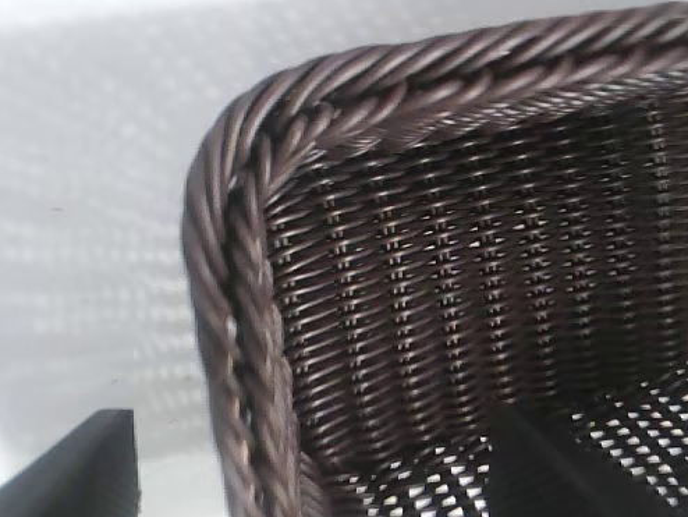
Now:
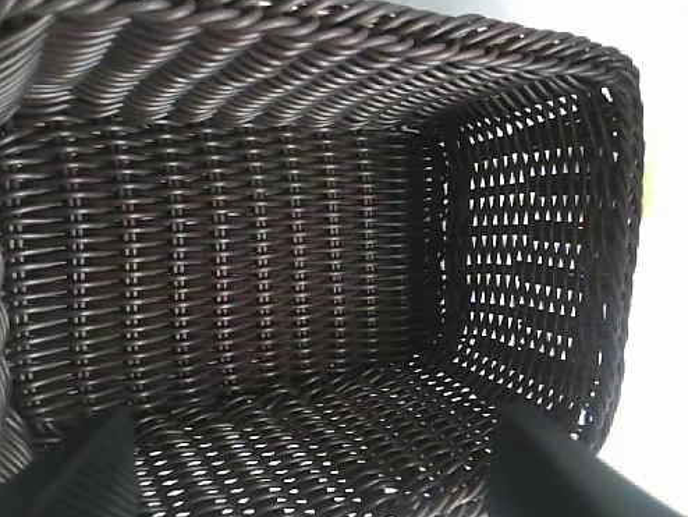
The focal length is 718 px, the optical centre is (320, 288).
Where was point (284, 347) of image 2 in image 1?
[566, 364]
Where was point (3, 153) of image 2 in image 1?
[271, 214]
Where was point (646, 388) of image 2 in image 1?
out of view
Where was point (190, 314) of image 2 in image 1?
[462, 341]
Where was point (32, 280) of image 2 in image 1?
[309, 331]
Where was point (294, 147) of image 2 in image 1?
[571, 140]
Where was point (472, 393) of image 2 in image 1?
out of view
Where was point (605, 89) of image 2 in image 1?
out of view
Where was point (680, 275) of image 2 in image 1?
out of view
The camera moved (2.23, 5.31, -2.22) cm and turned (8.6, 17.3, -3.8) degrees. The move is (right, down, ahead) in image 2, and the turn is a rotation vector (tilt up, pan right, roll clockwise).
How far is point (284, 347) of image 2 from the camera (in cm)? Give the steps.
In image 1: (566, 364)
Lens distortion: small
Corrected for the turn = (566, 364) rotated by (-8.6, -17.3, 3.8) degrees = (335, 478)
Disparity in y = 478 - 347 = 131 px
Pixels from centre = 478 - 288 = 190 px
Depth = (focal length · move down - pixels from centre · move ahead) / disparity = (718 · 5.31 - 190 · (-2.22)) / 131 = (3812.58 - (-421.8)) / 131 = 4234.38 / 131 = 32.3 cm
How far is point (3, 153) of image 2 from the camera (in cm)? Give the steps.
In image 1: (271, 214)
Lens distortion: small
Corrected for the turn = (271, 214) rotated by (-8.6, -17.3, 3.8) degrees = (44, 311)
Disparity in y = 311 - 153 = 158 px
Pixels from centre = 311 - 288 = 23 px
Depth = (focal length · move down - pixels from centre · move ahead) / disparity = (718 · 5.31 - 23 · (-2.22)) / 158 = (3812.58 - (-51.06)) / 158 = 3863.64 / 158 = 24.5 cm
